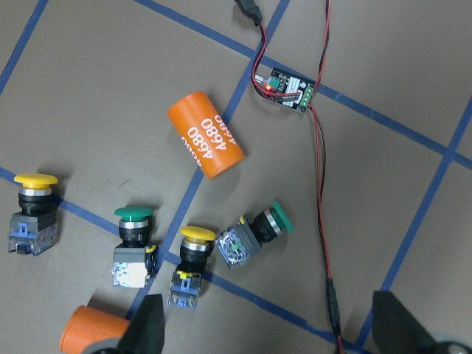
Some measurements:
**Question:** How wide do my fingers need to spread to hold the orange cylinder at column 205, row 134?
Options: 2 centimetres | 4 centimetres
**Answer:** 4 centimetres

**Question:** How much length does the orange cylinder at column 205, row 134 have?
Options: 8 centimetres | 3 centimetres | 5 centimetres | 15 centimetres
**Answer:** 8 centimetres

